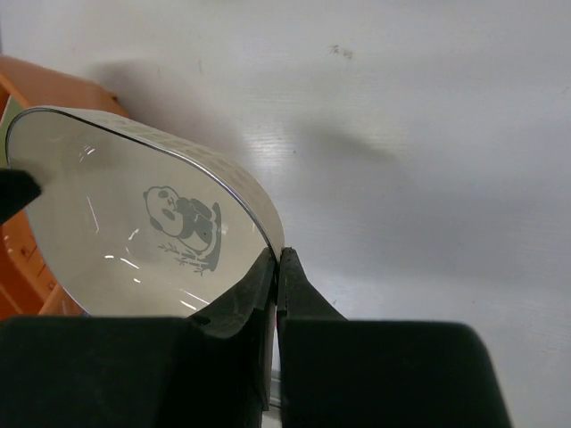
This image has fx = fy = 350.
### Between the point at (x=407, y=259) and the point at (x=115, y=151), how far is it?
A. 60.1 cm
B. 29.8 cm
B

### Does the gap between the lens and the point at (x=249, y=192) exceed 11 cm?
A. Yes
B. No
A

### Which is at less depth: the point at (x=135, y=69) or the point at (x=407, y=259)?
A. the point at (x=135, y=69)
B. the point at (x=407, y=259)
B

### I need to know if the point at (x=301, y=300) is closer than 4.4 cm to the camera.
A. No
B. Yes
A

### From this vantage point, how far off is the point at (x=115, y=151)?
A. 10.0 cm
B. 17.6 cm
B

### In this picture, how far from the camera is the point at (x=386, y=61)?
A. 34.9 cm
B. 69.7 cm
A

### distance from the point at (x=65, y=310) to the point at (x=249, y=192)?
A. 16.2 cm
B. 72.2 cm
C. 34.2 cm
C

